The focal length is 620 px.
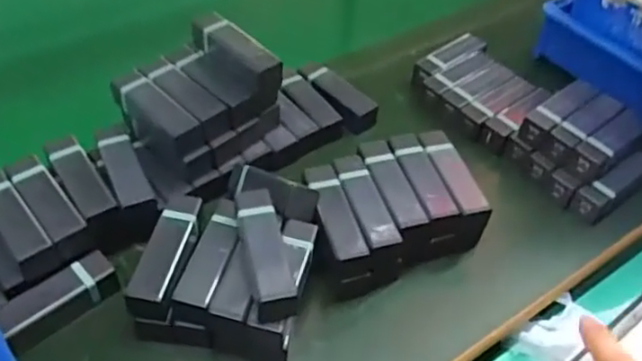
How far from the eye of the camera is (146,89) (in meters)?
0.50

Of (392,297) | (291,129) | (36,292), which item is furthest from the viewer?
(291,129)

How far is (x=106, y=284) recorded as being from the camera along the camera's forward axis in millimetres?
441

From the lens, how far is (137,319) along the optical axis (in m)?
0.43

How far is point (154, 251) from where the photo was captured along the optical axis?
42.9 centimetres

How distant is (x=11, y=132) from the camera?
83.4 centimetres

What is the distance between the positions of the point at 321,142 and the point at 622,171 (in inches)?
10.44

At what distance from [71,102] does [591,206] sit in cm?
68.9

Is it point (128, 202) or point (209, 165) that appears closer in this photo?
point (128, 202)

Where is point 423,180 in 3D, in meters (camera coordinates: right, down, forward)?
(0.079, 0.000, 0.483)

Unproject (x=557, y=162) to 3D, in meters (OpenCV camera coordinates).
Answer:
(0.206, -0.016, 0.542)

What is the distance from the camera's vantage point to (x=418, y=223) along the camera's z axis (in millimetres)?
460

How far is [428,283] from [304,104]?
0.638 feet

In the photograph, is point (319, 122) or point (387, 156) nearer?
point (387, 156)

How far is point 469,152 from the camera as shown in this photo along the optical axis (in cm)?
57.8

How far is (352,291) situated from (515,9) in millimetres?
462

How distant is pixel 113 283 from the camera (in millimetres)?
445

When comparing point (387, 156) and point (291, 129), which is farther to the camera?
point (291, 129)

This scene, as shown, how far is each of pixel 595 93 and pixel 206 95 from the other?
1.159ft

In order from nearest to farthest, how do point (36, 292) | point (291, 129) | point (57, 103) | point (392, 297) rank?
point (36, 292)
point (392, 297)
point (291, 129)
point (57, 103)

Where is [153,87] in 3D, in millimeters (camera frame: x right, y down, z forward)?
(-135, -75, 501)

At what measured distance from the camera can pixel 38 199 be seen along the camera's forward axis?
0.45m

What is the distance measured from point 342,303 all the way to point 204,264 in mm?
108
